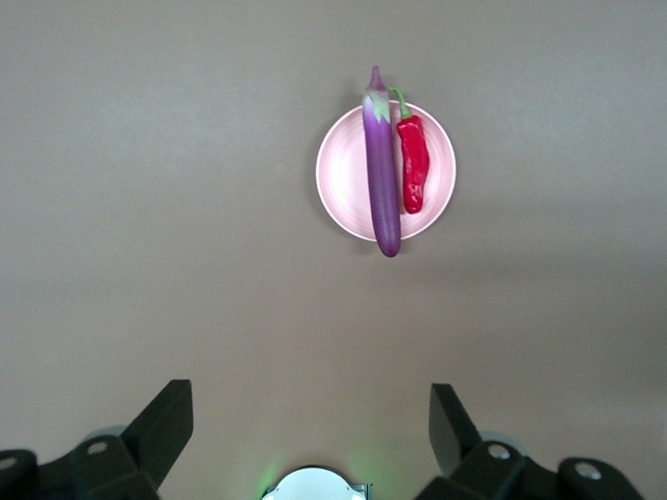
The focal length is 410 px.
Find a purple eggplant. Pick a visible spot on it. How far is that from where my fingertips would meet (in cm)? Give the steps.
Where the fingertips would meet: at (311, 407), depth ≈ 16.4 cm
Purple eggplant: at (383, 179), depth ≈ 54.3 cm
Ahead = object depth - fingertip depth = 54.3 - 16.4 = 37.9 cm
Right of the fingertips ≈ 7.2 cm
Down from the fingertips ≈ -16.3 cm
Straight-line distance = √(ahead² + right² + down²) = √(37.9² + 7.2² + (-16.3)²) = 41.9 cm
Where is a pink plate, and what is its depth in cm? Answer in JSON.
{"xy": [341, 156], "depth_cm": 58.4}
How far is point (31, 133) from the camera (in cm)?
58.5
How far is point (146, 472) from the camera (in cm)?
11.7
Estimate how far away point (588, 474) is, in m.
0.093
